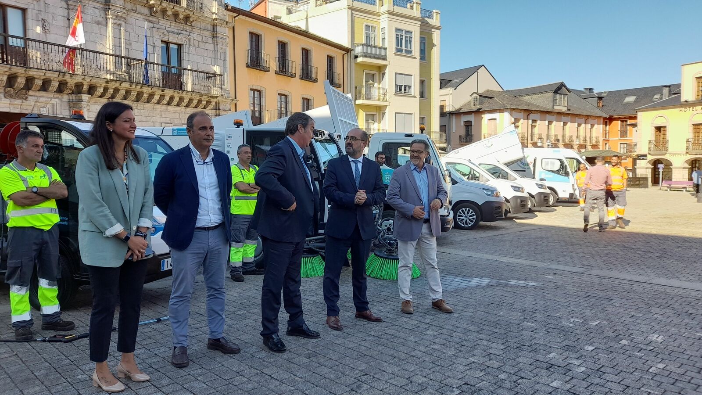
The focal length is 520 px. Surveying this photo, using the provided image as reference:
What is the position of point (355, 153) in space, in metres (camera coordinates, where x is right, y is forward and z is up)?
(0.05, 5.50, 0.46)

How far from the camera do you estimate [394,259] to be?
7.64 meters

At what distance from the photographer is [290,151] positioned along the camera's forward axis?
15.5 feet

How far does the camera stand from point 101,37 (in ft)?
67.7

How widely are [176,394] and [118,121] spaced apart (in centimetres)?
197

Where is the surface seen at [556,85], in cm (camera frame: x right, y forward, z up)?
(2263, 5778, 1237)

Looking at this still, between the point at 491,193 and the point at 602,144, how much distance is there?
5763 centimetres

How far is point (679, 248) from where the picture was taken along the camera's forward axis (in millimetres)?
10727

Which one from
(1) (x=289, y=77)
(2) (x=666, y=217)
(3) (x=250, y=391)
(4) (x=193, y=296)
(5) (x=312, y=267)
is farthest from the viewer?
(1) (x=289, y=77)

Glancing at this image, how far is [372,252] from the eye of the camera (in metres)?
7.98

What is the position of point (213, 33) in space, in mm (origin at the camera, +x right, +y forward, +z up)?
(-6707, 25453, 7965)

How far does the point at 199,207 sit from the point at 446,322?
9.24 feet

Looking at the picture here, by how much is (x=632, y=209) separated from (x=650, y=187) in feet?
109

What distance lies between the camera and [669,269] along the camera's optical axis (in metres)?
8.52

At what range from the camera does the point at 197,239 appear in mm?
4234

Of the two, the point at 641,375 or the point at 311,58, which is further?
the point at 311,58

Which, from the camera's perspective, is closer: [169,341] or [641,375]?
[641,375]

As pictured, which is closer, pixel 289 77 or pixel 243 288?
pixel 243 288

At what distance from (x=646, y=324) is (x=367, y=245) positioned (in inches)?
119

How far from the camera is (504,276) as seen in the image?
7.97 metres

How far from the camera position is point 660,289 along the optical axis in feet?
23.5

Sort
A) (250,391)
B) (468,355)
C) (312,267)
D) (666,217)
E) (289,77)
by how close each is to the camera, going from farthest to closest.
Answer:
(289,77), (666,217), (312,267), (468,355), (250,391)

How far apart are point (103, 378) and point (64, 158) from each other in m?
3.30
